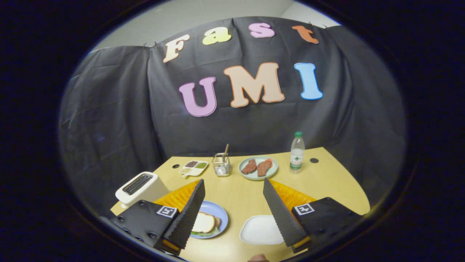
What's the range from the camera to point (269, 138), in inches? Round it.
roughly 31 in
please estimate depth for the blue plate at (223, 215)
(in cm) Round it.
roughly 33 cm
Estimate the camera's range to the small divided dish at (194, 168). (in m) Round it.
roughly 0.65 m
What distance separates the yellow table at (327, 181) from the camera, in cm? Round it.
roughly 38 cm
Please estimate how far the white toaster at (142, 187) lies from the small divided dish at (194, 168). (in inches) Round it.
roughly 16 in
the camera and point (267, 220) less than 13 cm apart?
no
